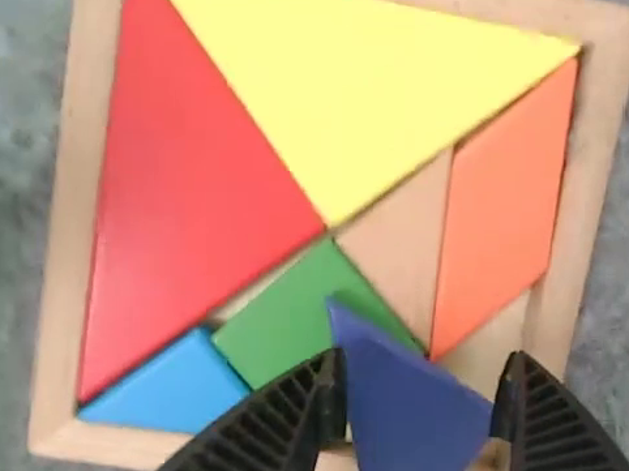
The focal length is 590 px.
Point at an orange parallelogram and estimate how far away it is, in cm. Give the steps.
Location: (504, 210)
Edges: (446, 200), (556, 217)
Apparent size = √((556 − 446)² + (217 − 200)²) = 111 px
Real size ≈ 2.6 cm
Distance = focal length × real size / apparent size = 590 × 2.6 / 111 = 13.8 cm
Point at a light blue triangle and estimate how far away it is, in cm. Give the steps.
Location: (170, 392)
Edges: (139, 368), (185, 432)
Apparent size = √((185 − 139)² + (432 − 368)²) = 79 px
Real size ≈ 1.9 cm
Distance = focal length × real size / apparent size = 590 × 1.9 / 79 = 14.2 cm
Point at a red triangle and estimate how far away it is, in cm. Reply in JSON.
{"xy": [178, 210], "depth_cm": 13.5}
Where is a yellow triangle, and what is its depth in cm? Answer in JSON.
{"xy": [346, 80], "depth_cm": 13.5}
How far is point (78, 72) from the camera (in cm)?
13.3
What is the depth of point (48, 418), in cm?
13.7
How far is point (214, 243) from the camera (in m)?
0.14
